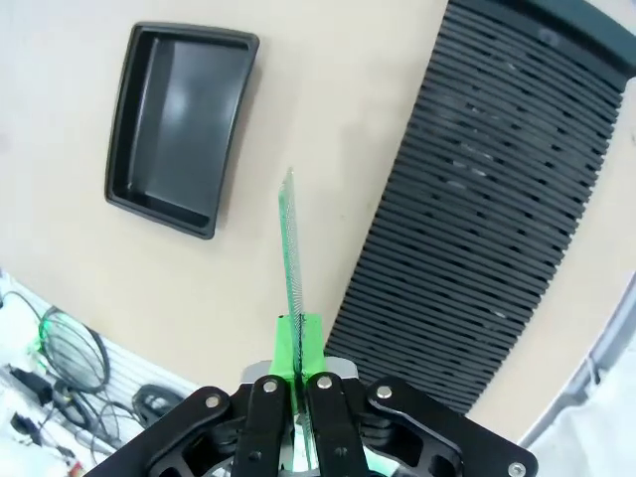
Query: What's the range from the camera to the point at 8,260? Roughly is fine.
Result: 45 centimeters.
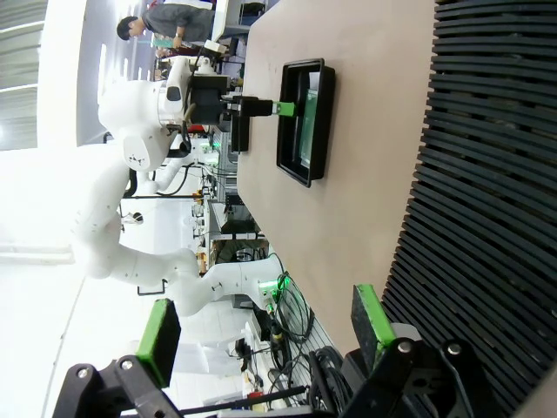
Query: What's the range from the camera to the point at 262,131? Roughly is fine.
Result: 79 centimeters.
